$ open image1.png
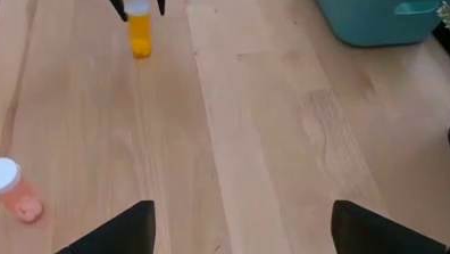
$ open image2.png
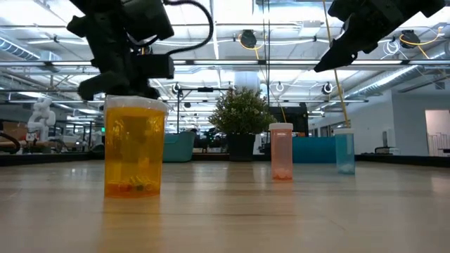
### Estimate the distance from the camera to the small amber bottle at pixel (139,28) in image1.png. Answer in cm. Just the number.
39

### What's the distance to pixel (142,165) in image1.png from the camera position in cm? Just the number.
33

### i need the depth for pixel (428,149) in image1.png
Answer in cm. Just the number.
36

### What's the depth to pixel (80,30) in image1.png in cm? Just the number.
44

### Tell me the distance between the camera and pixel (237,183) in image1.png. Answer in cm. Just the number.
32

